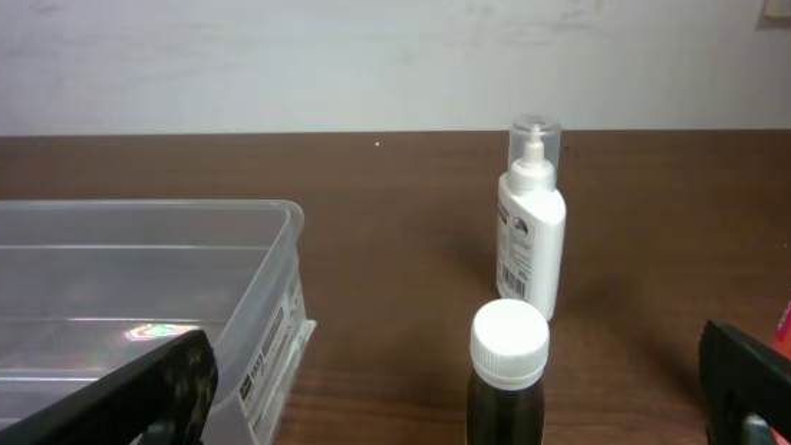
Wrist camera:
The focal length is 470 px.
Operator: Of the white cap at (510, 335) and the container at (115, 273), which one is farther from the gripper's fingertips?
Robot: container
Operator: Based on the image, should the gripper go right or left to line up with the bottle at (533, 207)?
Robot: right
Operator: Does the white cap at (510, 335) have to move farther from or closer to the camera to get to the bottle?
Robot: farther
Operator: As seen in the frame, should the white cap at (510, 335) be carried up or down to reach the bottle?
Robot: up
